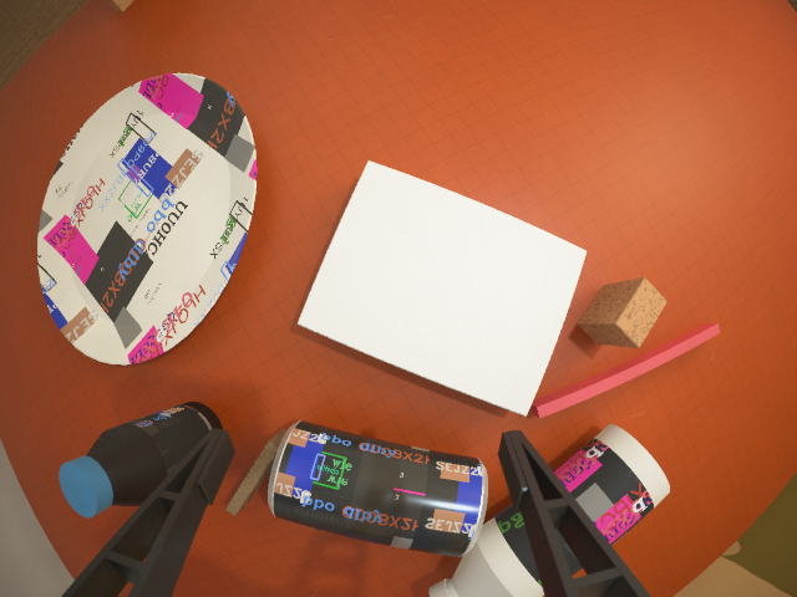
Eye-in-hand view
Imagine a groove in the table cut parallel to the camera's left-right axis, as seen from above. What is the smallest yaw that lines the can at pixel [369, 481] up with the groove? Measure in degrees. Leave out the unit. 12
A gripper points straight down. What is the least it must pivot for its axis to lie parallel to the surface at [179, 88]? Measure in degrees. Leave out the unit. 55
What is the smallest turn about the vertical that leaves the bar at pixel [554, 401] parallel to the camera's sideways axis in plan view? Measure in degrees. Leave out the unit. 17
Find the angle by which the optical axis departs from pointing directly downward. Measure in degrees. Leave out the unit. 4
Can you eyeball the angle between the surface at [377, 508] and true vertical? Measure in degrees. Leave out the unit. 80
